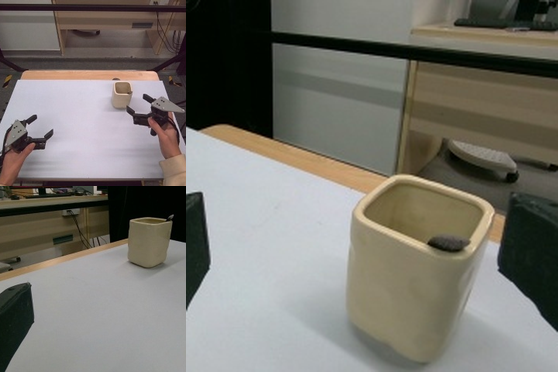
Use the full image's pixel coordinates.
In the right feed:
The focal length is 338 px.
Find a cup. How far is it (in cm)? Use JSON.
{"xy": [415, 275], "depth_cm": 20.0}
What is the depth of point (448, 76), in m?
1.31
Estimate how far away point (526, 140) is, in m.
1.25
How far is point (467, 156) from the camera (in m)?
1.80
